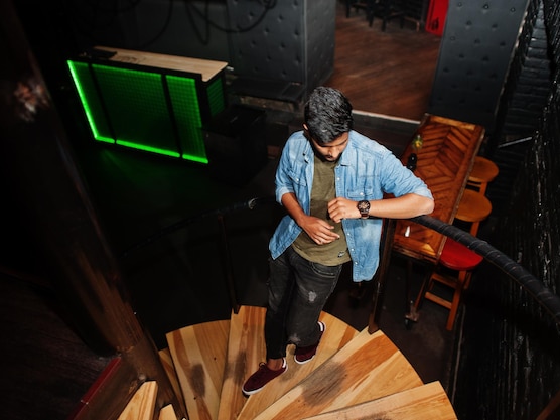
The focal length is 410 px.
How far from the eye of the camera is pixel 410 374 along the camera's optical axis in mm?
2340

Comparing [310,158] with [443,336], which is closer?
[310,158]

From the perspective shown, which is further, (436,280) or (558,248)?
(436,280)

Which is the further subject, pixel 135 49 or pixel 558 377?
pixel 135 49

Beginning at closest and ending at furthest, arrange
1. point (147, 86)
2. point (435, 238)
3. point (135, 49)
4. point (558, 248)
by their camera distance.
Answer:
point (558, 248)
point (435, 238)
point (147, 86)
point (135, 49)

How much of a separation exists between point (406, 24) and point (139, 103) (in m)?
6.46

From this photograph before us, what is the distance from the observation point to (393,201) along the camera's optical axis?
6.09ft

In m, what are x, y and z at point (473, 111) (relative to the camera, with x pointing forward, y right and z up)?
(6.01, 2.86, 1.45)

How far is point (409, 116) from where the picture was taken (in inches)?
253

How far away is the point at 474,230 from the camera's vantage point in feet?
13.6

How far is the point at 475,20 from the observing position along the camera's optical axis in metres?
5.38

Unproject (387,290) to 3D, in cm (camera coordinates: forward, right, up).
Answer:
(462, 121, -91)

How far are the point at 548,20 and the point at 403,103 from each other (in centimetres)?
286

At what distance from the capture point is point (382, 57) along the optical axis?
26.8ft

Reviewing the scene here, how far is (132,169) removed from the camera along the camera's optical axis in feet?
22.5

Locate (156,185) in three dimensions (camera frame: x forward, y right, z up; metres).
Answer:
(6.45, -1.91, 0.37)

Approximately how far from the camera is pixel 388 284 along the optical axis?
4.72m

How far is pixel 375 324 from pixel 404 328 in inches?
78.6

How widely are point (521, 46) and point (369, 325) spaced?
443cm

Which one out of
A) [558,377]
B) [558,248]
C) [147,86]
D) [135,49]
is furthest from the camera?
[135,49]

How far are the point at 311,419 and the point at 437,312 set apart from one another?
9.49 ft

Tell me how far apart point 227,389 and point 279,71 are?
5.40m

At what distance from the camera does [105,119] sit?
7.04 metres
